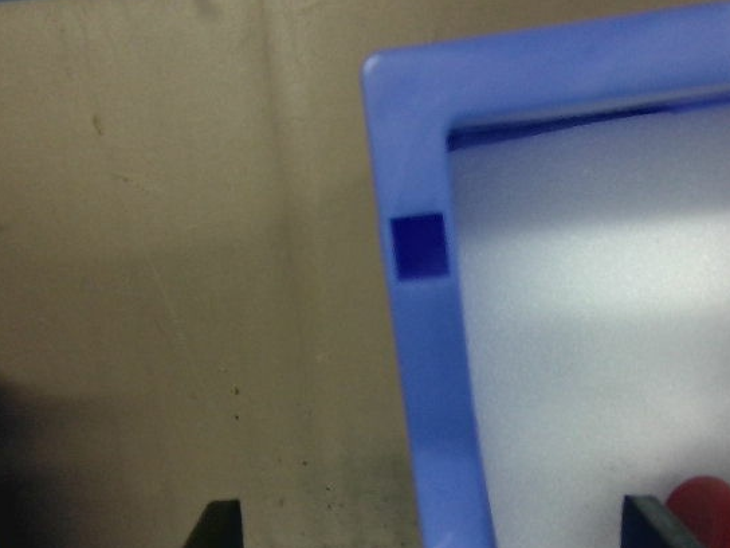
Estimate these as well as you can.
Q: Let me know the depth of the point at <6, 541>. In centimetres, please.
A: 27.7 cm
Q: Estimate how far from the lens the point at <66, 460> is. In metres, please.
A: 0.265 m
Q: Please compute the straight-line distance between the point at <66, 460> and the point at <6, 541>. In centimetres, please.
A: 5.3 cm
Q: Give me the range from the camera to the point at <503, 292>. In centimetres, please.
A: 20.5 cm
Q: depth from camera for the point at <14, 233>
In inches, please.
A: 9.7 in
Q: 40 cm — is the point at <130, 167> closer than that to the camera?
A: yes
